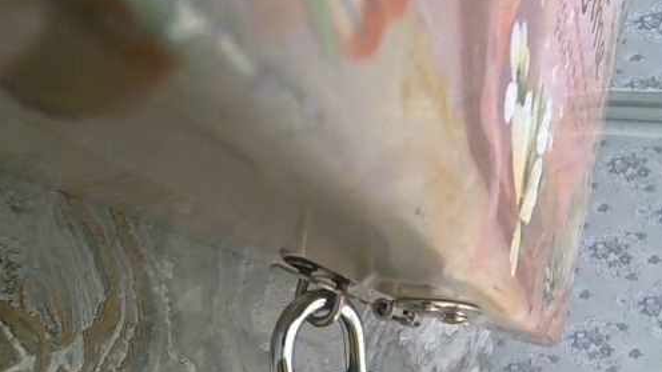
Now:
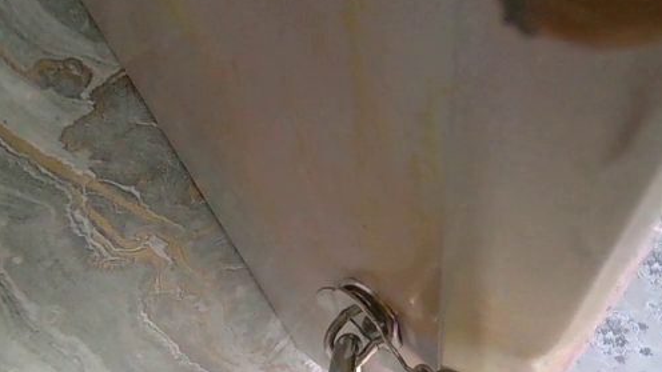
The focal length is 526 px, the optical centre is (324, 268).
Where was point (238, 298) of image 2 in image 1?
out of view
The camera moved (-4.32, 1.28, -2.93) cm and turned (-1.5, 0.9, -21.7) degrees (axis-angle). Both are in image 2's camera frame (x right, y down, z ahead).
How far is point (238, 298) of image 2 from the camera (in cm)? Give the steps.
Match in image 1: out of view, so can't triangulate
Depth by eye ≈ 16.0 cm
